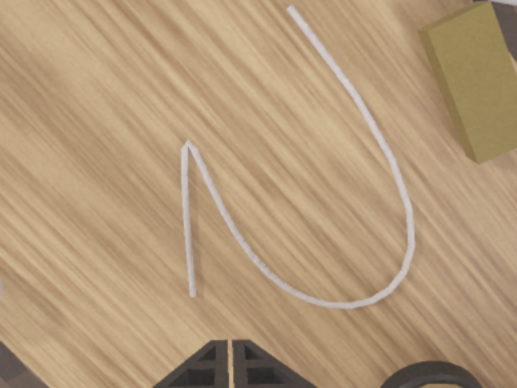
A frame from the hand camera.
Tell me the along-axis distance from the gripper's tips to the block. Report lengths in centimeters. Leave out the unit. 27.3
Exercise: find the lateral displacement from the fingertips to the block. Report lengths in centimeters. right 16.5
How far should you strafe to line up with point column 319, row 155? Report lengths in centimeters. right 7.0
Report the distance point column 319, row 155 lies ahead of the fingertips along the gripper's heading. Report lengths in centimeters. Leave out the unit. 29.7
